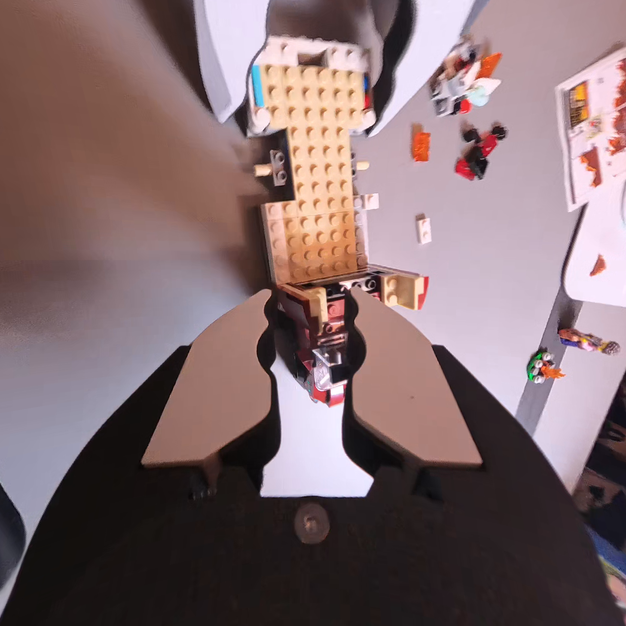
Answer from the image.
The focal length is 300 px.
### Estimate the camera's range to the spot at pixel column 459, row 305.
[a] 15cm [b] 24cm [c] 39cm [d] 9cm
b

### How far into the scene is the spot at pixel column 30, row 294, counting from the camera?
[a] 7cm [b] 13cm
b

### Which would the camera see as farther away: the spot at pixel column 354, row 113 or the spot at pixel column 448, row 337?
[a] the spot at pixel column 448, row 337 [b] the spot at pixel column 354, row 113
a

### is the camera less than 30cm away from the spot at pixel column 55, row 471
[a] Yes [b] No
a

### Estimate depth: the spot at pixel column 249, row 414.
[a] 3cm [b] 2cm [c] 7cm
c

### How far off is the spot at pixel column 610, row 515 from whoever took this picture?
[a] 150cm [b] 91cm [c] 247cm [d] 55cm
a

